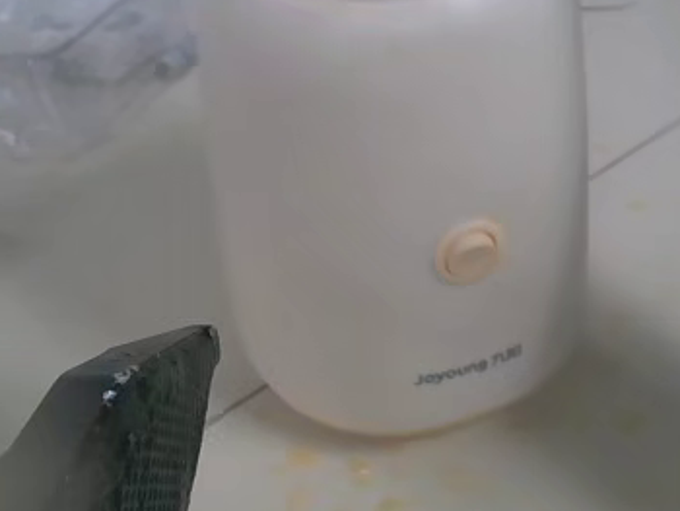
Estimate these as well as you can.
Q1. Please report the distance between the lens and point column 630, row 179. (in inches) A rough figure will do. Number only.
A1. 14

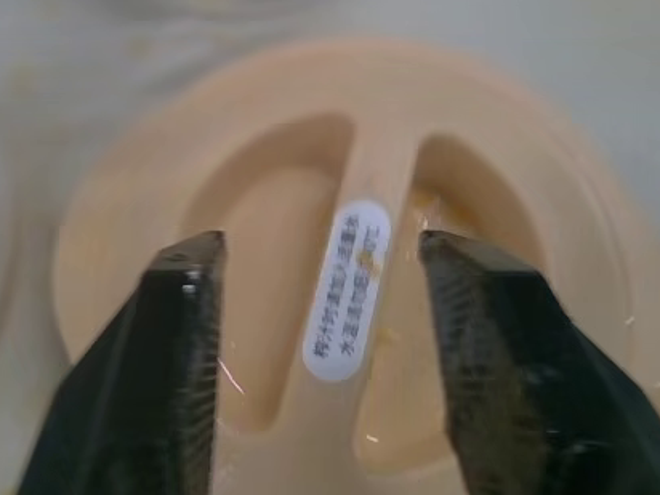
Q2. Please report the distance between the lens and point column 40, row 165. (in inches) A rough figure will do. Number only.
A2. 7

